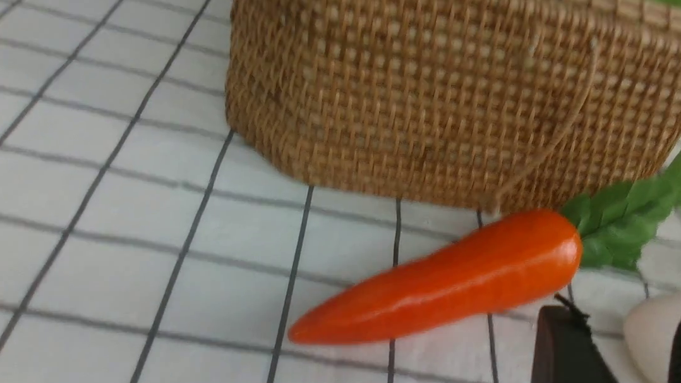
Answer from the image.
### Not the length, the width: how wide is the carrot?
3.2 centimeters.

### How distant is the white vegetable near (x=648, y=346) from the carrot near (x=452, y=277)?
10.1 centimeters.

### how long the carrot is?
13.8 centimeters.

